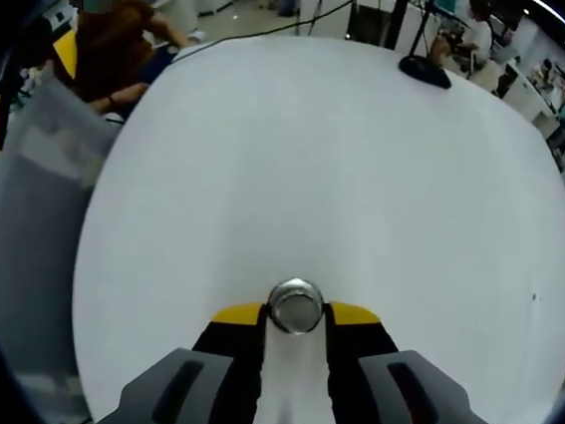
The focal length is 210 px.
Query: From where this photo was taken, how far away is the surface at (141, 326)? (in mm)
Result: 126mm.
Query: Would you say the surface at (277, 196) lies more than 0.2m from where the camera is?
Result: No.
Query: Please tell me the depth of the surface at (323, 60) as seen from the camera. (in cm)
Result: 24.9cm.
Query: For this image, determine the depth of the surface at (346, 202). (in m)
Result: 0.162m.
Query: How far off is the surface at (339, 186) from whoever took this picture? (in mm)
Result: 168mm.
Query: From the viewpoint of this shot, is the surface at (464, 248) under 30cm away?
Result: Yes.
